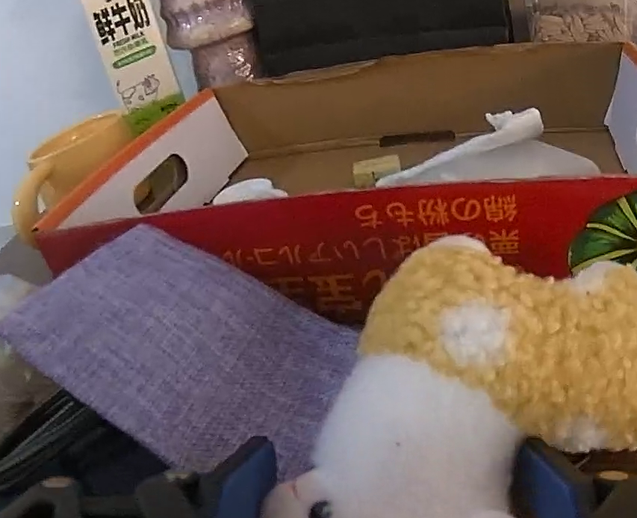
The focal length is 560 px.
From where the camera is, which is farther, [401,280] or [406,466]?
[401,280]

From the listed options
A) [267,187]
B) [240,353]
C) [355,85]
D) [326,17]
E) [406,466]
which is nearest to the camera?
[406,466]

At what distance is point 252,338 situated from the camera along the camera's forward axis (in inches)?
7.72

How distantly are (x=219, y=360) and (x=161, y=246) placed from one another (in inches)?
2.55

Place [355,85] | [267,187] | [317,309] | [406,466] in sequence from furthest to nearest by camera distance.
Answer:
[355,85] > [267,187] > [317,309] > [406,466]

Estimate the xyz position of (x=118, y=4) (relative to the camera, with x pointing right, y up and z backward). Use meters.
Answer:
(-0.227, 0.281, -0.541)

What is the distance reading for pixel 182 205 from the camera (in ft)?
1.280

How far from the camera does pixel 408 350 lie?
14.5 centimetres

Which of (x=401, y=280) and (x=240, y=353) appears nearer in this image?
(x=401, y=280)

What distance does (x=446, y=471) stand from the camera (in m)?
0.116

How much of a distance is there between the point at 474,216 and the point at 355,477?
113 millimetres

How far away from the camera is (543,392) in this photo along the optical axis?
0.431ft

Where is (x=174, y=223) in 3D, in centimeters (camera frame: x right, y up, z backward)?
(-6.2, 1.6, -23.4)

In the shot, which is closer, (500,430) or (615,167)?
(500,430)

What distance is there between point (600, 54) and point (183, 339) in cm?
34.0

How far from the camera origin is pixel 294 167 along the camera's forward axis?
0.438m

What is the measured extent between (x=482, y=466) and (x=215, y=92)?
0.400 metres

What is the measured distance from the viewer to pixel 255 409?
172 mm

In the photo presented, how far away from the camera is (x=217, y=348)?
0.184m

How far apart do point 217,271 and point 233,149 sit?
262 mm

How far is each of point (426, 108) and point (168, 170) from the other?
19.6cm

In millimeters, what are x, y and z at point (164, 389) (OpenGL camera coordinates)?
(-47, -38, -159)

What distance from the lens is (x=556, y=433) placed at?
132 millimetres
